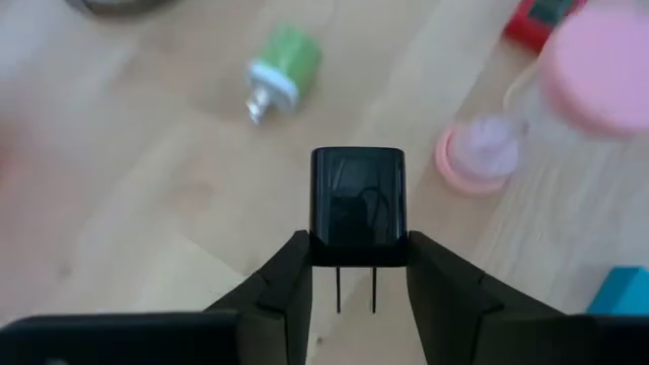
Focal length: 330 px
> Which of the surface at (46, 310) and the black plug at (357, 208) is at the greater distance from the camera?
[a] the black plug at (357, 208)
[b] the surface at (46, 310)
b
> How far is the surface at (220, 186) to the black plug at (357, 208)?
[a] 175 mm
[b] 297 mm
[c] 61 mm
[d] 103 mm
d
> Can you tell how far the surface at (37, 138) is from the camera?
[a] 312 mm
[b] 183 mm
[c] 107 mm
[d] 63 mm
b
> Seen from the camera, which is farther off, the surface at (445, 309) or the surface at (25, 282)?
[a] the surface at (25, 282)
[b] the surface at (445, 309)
a
